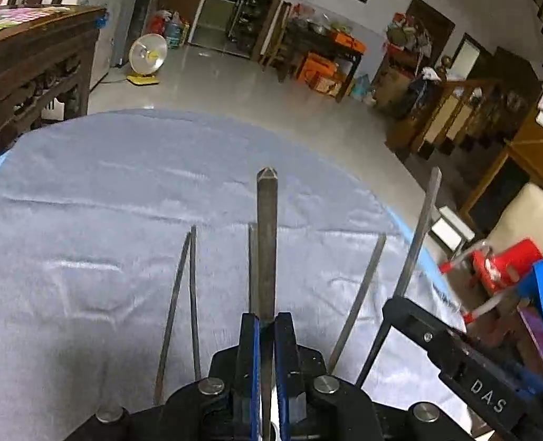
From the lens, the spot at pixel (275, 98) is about 122.8 inches away.
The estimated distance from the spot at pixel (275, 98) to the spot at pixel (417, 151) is 60.6 inches.
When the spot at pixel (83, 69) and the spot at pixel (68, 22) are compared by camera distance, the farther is the spot at pixel (83, 69).
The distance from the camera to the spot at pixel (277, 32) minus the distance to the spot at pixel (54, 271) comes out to 139.9 inches.
